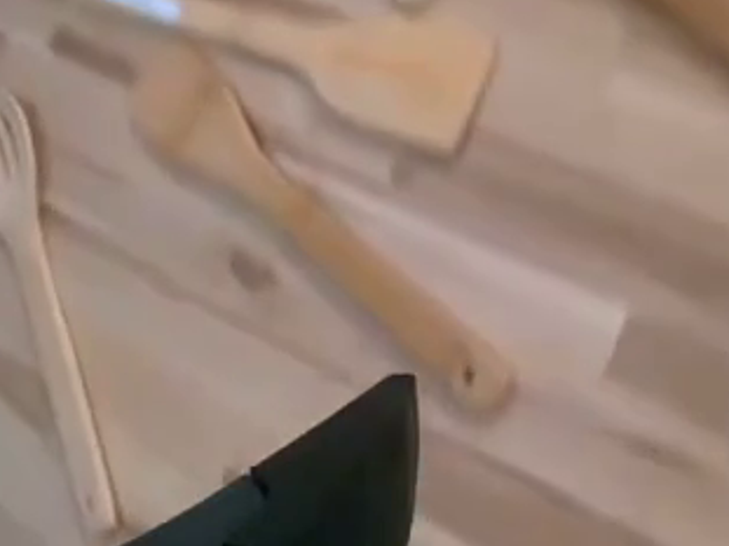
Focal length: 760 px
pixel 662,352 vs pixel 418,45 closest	pixel 662,352
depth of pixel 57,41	21.5 in
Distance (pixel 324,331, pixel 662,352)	7.0 in
